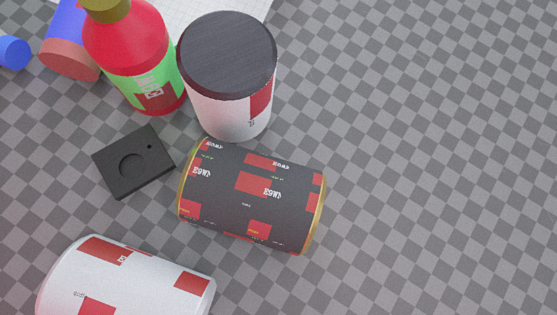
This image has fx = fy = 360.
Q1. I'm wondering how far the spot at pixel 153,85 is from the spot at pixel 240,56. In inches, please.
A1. 3.5

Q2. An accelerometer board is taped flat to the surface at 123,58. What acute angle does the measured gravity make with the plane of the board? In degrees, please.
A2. 32

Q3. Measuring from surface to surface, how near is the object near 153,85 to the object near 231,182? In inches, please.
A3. 2.2

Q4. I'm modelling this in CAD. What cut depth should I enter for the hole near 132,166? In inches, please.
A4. 0.2

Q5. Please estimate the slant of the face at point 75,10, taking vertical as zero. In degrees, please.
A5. 83

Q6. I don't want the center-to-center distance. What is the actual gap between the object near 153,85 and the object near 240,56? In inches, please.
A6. 0.5

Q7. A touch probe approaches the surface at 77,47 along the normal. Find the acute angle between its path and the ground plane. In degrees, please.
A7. 56

